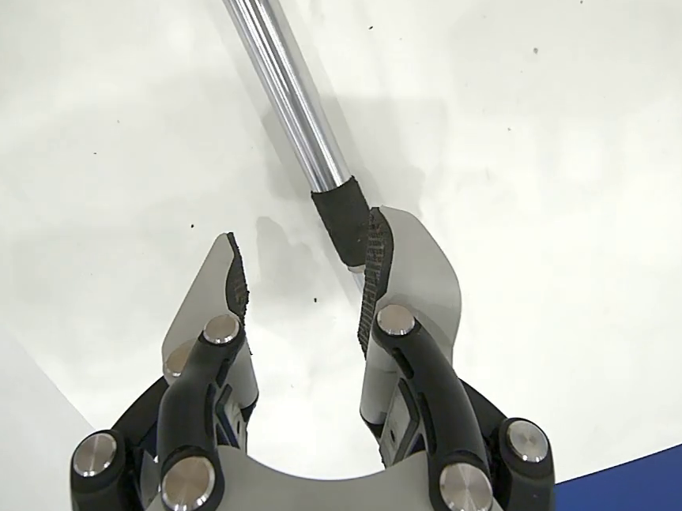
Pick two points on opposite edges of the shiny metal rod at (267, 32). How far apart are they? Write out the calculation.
True span ≈ 1.7 cm
Edge pixels: (243, 43), (287, 23)
Span in the image = √((287 - 243)² + (43 - 23)²) = 48 px
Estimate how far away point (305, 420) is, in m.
0.206
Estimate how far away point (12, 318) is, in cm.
17.8
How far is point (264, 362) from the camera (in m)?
0.190
